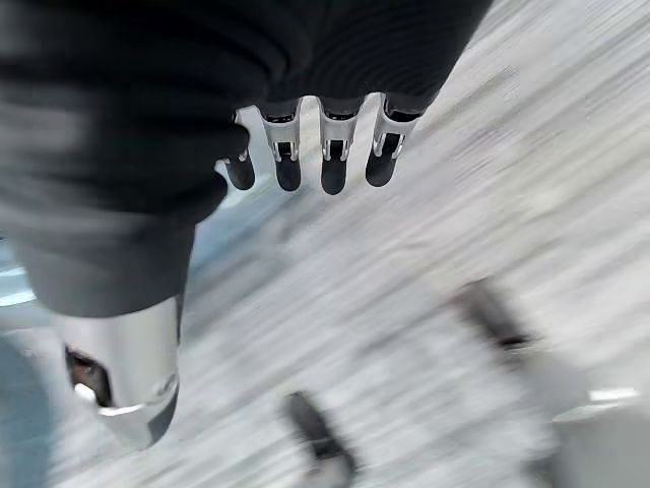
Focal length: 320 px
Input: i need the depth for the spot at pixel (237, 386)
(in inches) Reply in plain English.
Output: It's 25.2 inches away.
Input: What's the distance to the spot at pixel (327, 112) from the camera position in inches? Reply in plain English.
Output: I'd estimate 4.4 inches.
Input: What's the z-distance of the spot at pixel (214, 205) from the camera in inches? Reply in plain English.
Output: The spot at pixel (214, 205) sits about 2.9 inches away.
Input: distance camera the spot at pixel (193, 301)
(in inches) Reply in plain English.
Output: I'd say 26.9 inches.
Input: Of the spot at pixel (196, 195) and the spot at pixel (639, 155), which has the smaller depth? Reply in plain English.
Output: The spot at pixel (196, 195) is closer to the camera.
